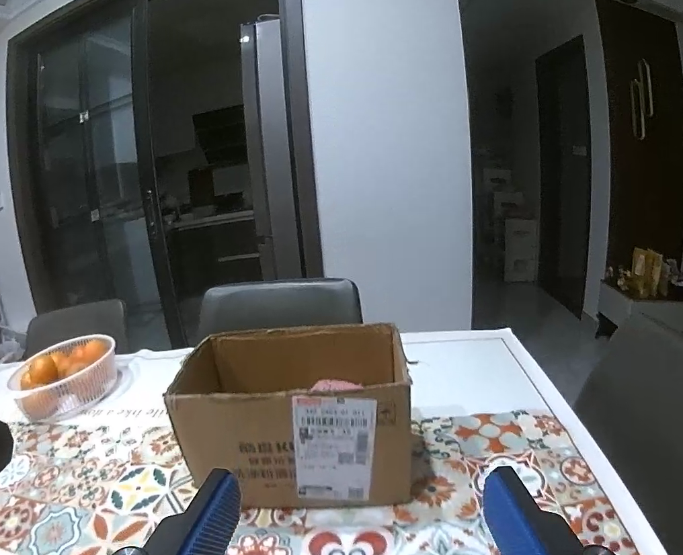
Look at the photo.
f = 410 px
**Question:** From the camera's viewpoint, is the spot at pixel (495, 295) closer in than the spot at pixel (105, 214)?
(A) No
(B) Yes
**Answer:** A

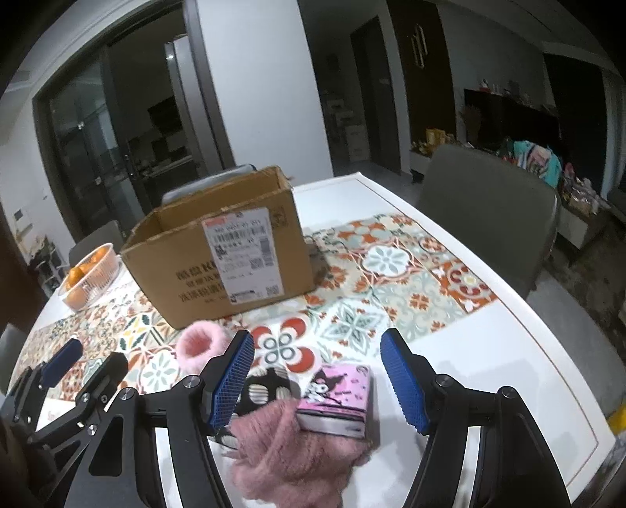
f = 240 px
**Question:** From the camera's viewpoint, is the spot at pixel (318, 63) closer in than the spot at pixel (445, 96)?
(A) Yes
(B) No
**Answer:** B

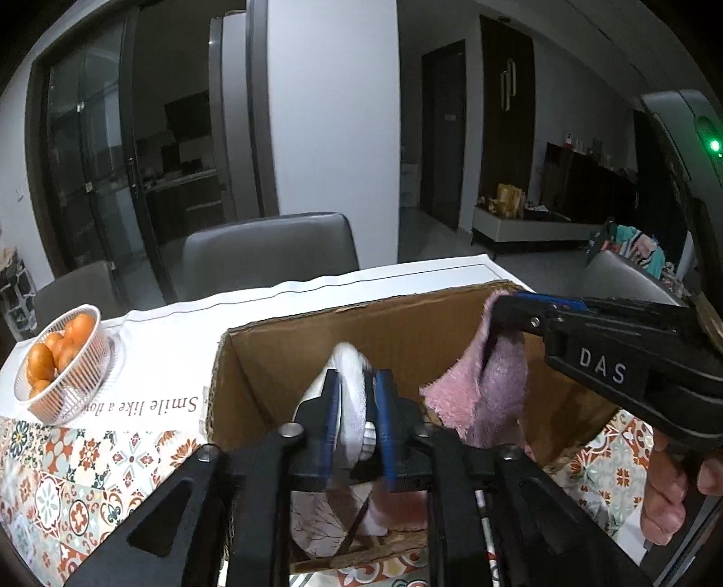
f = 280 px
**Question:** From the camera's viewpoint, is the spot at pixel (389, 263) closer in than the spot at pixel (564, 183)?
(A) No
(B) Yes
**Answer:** B

